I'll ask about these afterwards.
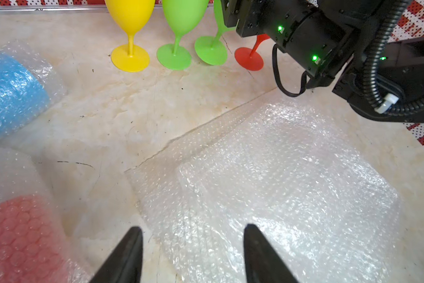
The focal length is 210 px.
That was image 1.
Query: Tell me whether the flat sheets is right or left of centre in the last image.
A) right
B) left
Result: A)
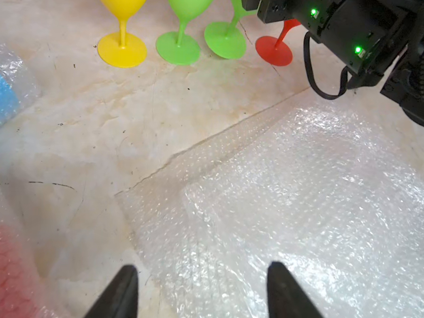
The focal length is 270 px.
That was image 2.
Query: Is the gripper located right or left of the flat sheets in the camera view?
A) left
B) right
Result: A)
